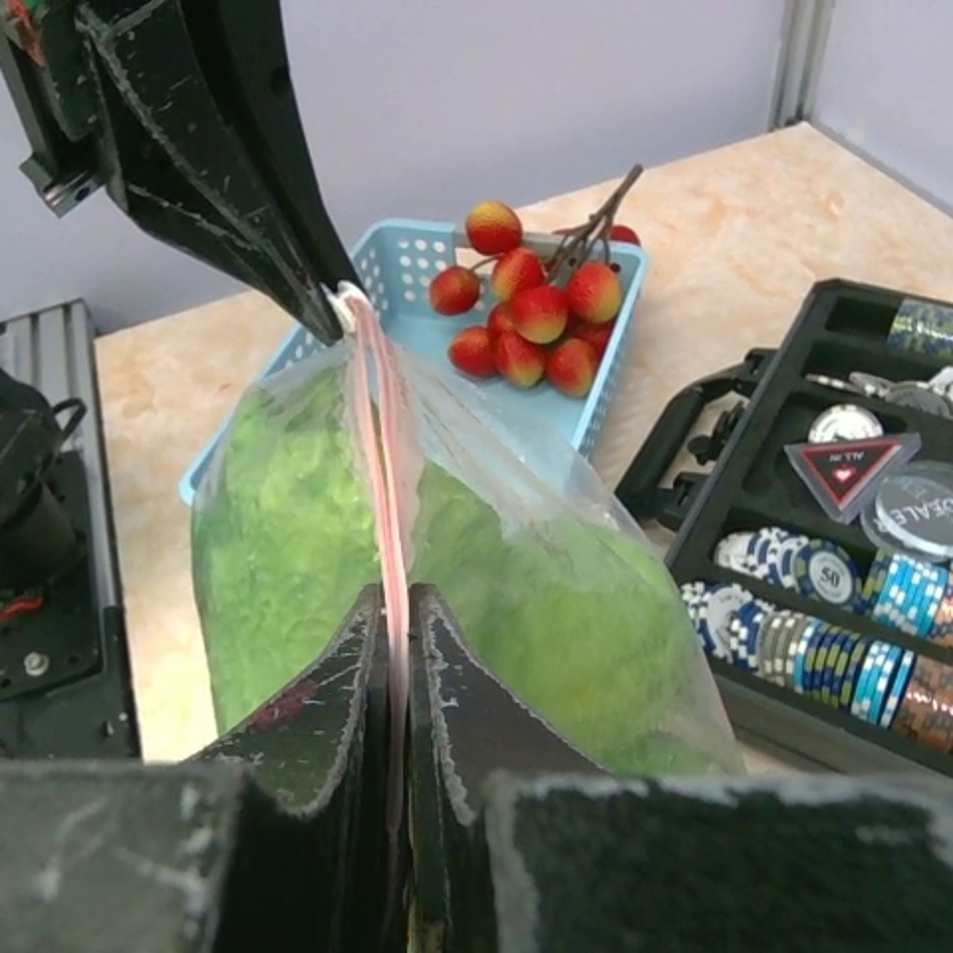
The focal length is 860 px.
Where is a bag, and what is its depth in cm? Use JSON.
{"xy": [523, 541], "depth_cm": 20.1}
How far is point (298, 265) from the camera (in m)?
0.260
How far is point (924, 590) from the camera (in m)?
0.400
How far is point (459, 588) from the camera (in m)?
0.182
